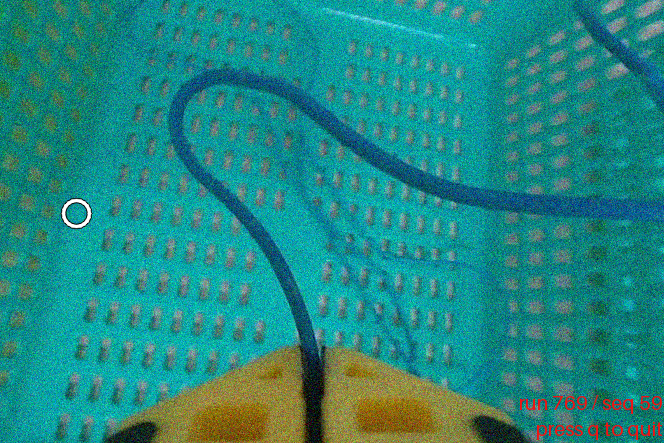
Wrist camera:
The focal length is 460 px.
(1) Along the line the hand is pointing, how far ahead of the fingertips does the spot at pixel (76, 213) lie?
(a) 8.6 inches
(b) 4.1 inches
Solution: b
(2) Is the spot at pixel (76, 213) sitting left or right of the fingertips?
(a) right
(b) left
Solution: b
